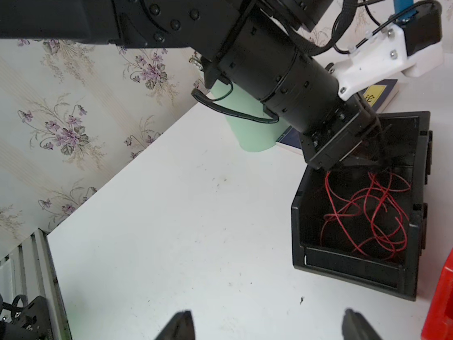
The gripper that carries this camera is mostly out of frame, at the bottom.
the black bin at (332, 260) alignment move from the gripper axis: 6.9 cm right, 11.6 cm down
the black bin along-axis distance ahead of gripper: 15.1 cm
